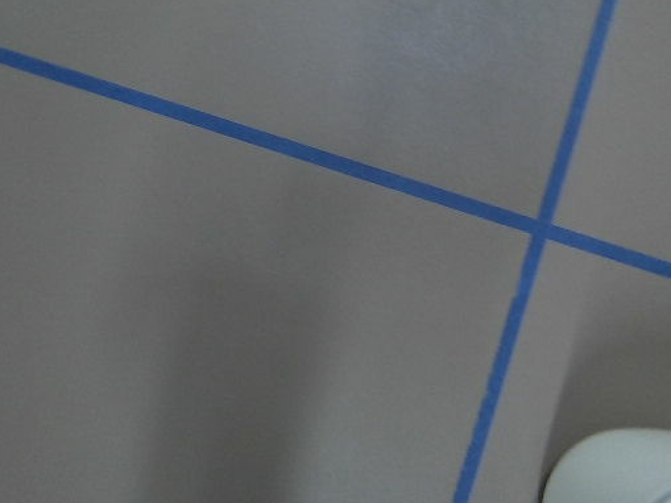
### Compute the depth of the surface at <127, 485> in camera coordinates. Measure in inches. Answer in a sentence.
The camera is separated from the surface at <127, 485> by 14.9 inches.

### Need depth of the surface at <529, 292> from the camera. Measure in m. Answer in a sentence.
The surface at <529, 292> sits 0.383 metres from the camera.

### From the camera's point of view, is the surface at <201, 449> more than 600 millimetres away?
no

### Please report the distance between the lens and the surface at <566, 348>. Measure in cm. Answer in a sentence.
The surface at <566, 348> has a depth from the camera of 38.0 centimetres.

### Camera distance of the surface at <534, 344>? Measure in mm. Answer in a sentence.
The camera sees the surface at <534, 344> at a depth of 380 millimetres.

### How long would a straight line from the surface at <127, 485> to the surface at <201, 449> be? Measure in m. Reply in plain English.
Straight-line distance, the surface at <127, 485> to the surface at <201, 449>: 0.050 metres.

